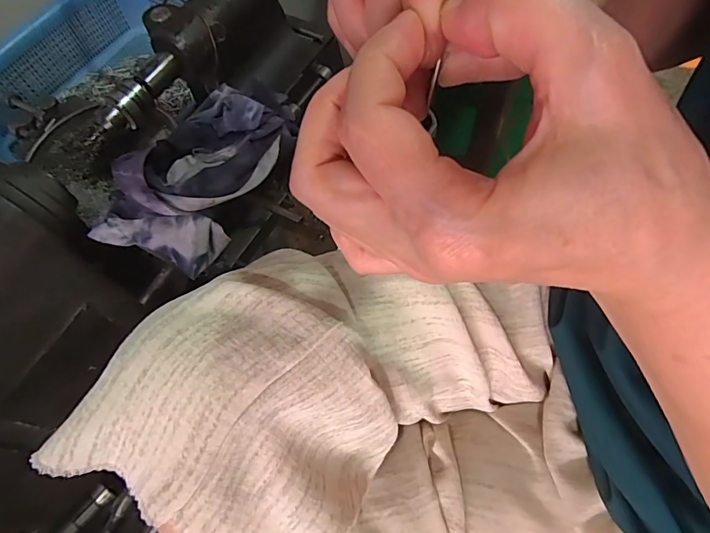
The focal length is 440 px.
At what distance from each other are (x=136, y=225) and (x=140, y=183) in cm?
4.7

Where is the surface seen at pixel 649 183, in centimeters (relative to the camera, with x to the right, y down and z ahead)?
(6.8, -1.9, 10.3)

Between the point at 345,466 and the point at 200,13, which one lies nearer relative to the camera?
the point at 345,466

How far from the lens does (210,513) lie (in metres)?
0.227

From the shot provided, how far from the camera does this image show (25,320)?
1.067 feet

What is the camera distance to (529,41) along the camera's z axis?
102mm

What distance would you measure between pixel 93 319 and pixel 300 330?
9.36 inches

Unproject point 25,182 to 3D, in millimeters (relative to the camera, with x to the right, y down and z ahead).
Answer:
(-236, -60, 319)

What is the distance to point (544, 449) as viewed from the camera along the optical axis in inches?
11.81

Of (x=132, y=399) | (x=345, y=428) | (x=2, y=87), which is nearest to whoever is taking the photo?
(x=132, y=399)

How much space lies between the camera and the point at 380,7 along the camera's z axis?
5.11 inches

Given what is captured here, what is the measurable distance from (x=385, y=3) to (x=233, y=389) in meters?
0.177

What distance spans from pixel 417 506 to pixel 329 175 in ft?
0.853

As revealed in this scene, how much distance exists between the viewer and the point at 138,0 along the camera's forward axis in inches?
25.38

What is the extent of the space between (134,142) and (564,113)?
434 mm

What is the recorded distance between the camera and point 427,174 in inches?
4.02

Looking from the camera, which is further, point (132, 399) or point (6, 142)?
point (6, 142)

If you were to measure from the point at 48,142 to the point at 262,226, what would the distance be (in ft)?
0.800

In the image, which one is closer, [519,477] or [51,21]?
[519,477]

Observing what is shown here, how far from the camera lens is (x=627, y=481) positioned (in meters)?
0.262

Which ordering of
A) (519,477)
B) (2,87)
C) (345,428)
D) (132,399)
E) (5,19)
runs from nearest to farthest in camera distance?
1. (132,399)
2. (345,428)
3. (519,477)
4. (2,87)
5. (5,19)

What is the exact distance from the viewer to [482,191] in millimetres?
102

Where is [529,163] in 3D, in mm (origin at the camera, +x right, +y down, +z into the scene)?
(41, -24, 104)
